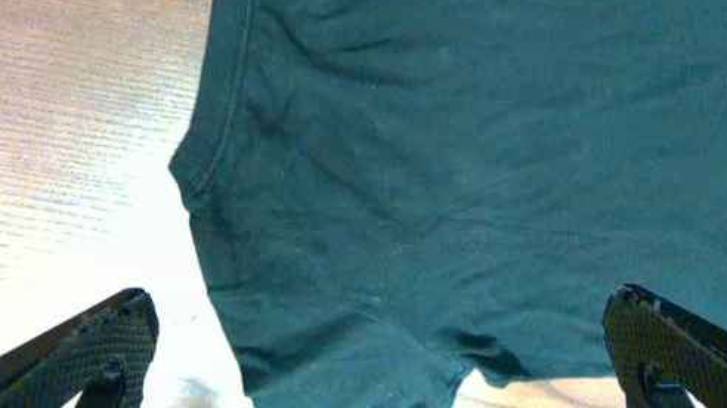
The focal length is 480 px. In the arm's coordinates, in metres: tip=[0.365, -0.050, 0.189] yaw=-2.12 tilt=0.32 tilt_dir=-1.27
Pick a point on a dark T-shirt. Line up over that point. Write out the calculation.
Dark T-shirt: at (520, 120)
Going straight down, the gripper lands at: (310, 127)
Gap right in the image ≈ 0.134 m
Gap up in the image ≈ 0.001 m
Image right, in the arm's axes = (cos(yaw), sin(yaw)) = (cos(-2.12), sin(-2.12)) = (-0.522, -0.853)
Image up, in the arm's axes = (-sin(yaw), cos(yaw)) = (0.853, -0.522)
Move = gap right · image right + gap up · image up = 0.134 · (-0.522, -0.853) + 0.001 · (0.853, -0.522) = (-0.069, -0.115) m
Goal = tip + move = (0.365, -0.050) + (-0.069, -0.115) = (0.296, -0.165) m
Distance to move = √((-0.069)² + (-0.115)²) = 0.134 m
Lined up before the move (within 0.02 m)? 0.134 ≥ 0.02, so no
